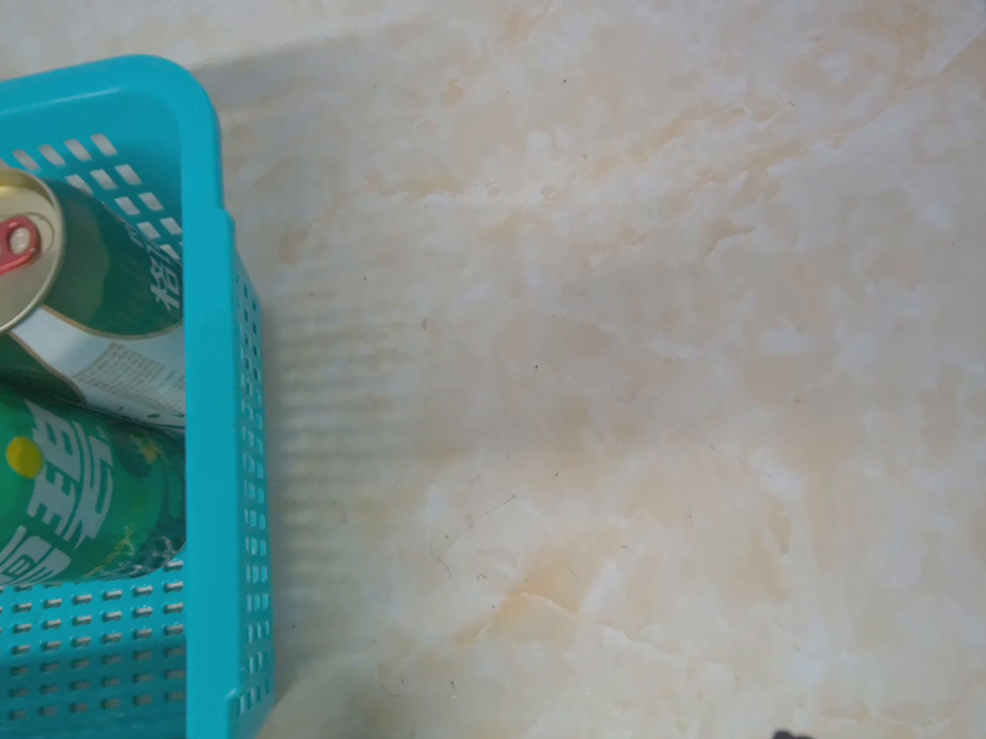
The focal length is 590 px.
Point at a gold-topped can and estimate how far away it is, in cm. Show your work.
Location: (44, 289)
Endpoints: (29, 388), (88, 195)
Apparent size = sqrt((88 - 29)**2 + (388 - 195)**2) = 202 px
Physical size ~ 6.1 cm
Distance from the camera = focal length * physical size / apparent size = 590 * 6.1 / 202 = 17.8 cm
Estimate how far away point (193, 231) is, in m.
0.185
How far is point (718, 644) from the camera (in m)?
0.241
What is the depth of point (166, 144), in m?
0.215
